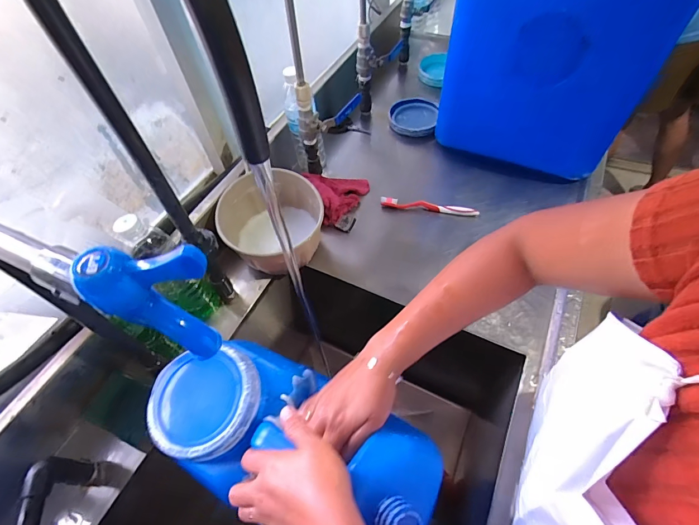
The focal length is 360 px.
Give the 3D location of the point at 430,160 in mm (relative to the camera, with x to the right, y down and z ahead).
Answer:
(175, -222, 788)

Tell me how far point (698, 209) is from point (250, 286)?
572 millimetres

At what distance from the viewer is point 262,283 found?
2.096 ft

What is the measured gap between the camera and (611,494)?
21.8 cm

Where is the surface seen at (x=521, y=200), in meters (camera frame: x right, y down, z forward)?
(0.337, -0.122, 0.711)

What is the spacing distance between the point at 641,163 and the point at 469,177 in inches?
65.55

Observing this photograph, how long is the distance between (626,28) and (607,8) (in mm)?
48

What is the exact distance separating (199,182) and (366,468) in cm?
62.7

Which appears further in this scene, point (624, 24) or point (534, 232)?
point (624, 24)

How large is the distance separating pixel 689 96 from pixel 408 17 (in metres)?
1.180

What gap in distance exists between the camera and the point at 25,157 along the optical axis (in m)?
0.471

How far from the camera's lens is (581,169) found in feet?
2.295

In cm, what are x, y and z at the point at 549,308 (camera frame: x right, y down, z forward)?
(32.0, 7.3, 58.3)

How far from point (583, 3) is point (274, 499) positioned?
2.241 feet

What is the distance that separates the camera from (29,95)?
1.506ft

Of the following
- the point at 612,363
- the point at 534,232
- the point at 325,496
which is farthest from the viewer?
the point at 534,232

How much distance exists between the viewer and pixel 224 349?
1.385 feet

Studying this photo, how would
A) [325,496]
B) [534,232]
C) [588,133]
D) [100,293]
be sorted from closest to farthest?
[100,293] → [325,496] → [534,232] → [588,133]

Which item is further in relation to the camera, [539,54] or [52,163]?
[539,54]

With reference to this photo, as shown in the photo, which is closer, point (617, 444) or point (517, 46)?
point (617, 444)

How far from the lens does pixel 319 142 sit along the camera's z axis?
0.757 m

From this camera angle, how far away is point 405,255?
2.165ft

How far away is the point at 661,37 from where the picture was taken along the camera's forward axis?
508 millimetres
